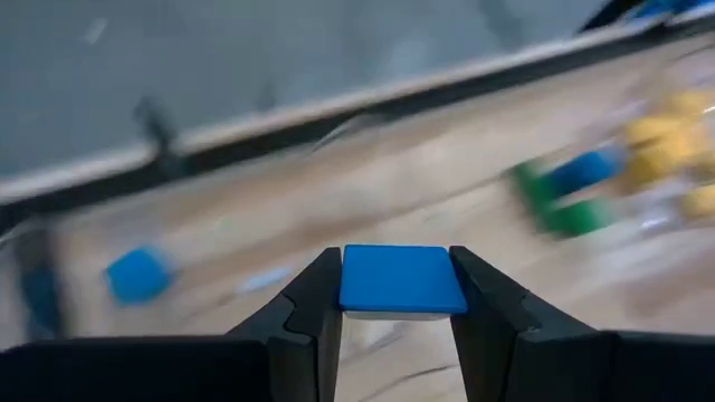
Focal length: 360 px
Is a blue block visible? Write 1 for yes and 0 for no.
1
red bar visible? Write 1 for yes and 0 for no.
0
